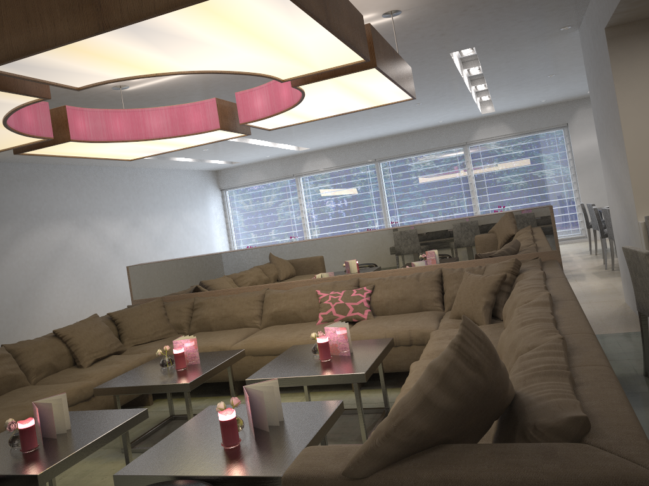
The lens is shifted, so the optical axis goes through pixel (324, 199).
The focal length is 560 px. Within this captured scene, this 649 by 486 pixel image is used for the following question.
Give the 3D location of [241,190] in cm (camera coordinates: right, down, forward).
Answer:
(-182, -19, 1225)

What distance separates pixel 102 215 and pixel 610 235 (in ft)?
23.4

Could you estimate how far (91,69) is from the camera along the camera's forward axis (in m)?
2.19

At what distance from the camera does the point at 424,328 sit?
11.6 feet

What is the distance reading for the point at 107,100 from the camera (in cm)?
496

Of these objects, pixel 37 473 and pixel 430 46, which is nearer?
pixel 37 473

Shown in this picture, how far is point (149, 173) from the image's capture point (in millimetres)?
10022

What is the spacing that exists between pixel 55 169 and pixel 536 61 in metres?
6.52

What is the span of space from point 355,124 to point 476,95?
80.5 inches

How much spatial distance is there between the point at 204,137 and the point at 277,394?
238 centimetres

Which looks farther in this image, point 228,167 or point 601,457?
point 228,167

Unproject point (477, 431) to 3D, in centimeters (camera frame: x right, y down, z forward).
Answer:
(39, 59, 142)

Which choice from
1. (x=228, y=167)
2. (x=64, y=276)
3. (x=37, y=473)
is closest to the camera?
(x=37, y=473)

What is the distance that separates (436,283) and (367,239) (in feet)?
2.29

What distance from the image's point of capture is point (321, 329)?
3979 millimetres

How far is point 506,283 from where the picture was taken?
352 cm

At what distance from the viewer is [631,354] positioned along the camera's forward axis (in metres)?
3.62

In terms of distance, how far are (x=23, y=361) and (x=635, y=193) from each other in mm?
4317

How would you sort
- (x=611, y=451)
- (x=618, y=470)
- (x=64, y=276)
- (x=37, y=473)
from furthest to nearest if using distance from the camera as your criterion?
(x=64, y=276) → (x=37, y=473) → (x=611, y=451) → (x=618, y=470)

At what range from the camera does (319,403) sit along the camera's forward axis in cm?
239

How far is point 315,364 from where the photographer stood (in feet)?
9.89

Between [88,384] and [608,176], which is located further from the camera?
[608,176]

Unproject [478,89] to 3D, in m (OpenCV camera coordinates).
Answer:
(2.29, -1.62, 8.30)
